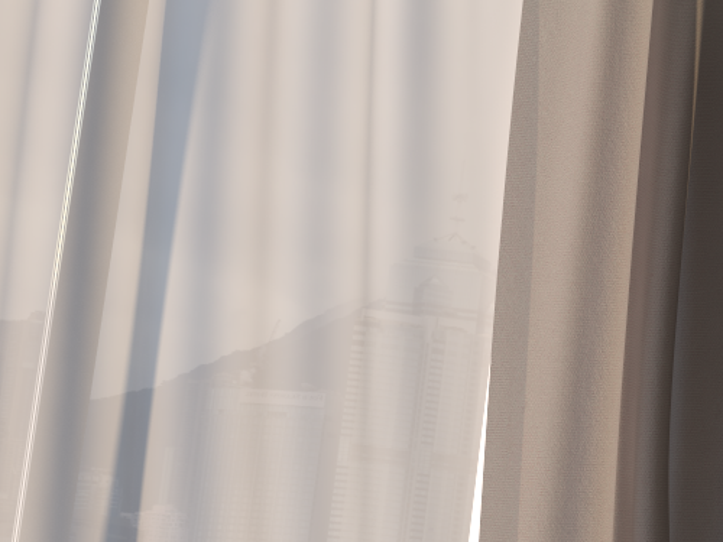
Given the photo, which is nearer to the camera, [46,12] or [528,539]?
[46,12]

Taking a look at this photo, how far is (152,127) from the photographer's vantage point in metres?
1.94

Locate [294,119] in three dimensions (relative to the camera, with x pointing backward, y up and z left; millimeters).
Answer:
(-2062, 239, 102)

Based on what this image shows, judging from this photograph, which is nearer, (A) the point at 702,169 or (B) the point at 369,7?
(B) the point at 369,7

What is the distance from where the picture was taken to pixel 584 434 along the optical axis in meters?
2.14

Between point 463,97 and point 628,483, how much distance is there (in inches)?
29.0

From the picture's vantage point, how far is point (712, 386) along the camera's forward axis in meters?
2.23

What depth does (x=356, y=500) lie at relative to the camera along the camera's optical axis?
2.07 metres

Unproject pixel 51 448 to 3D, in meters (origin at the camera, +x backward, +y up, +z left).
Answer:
(-1.94, -0.25, 0.43)

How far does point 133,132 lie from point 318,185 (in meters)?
0.30

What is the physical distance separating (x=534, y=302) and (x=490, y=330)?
9cm

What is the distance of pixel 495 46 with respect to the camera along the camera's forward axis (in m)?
2.18

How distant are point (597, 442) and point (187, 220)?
76cm

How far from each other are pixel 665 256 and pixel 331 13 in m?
0.69

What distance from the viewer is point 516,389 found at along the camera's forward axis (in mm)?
2163

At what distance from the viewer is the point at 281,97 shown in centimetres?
205

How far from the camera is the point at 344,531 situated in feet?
6.75

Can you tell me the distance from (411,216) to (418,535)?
529 mm

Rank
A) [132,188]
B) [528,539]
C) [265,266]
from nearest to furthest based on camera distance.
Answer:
[132,188] < [265,266] < [528,539]

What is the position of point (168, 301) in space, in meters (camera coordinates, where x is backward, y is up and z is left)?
(-2.01, -0.04, 0.28)

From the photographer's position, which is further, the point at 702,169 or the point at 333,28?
the point at 702,169

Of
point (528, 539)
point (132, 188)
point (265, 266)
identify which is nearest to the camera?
point (132, 188)

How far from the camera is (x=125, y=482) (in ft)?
6.27
